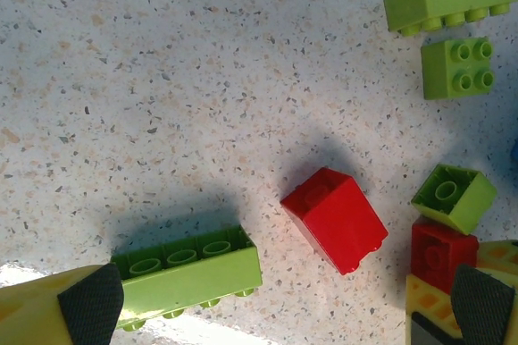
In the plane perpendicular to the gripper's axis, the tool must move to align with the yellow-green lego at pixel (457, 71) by 93mm to the right and 28mm up.
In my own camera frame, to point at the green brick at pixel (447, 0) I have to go up.
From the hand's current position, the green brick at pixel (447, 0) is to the right.
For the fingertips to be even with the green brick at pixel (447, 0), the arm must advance 120mm.
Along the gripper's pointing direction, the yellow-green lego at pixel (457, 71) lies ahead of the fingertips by 126mm.
